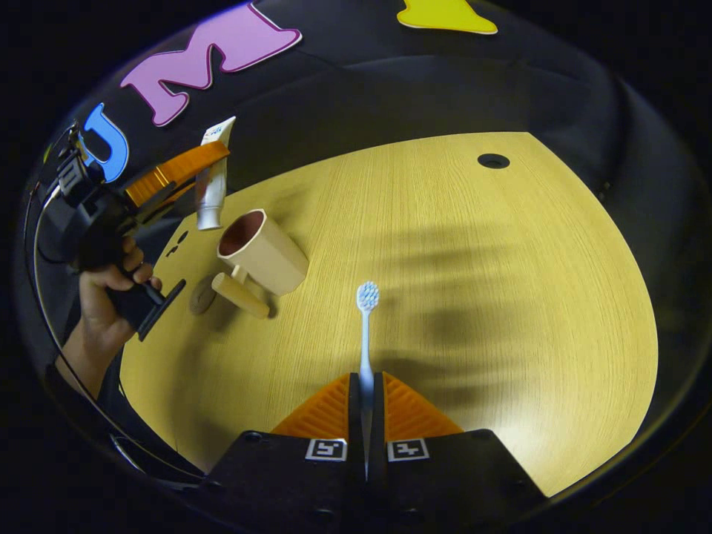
depth at the beige cup at [265, 252]: 0.253 m
distance between the beige cup at [265, 252] and the small round coaster at [200, 297]: 0.252 m
nearest pick (the small round coaster at [200, 297], the wooden desktop at [468, 282]): the wooden desktop
depth reading for pixel [248, 337]: 0.288 m
pixel [540, 275] camera depth: 0.192 m
camera depth of pixel [357, 113]: 0.353 m
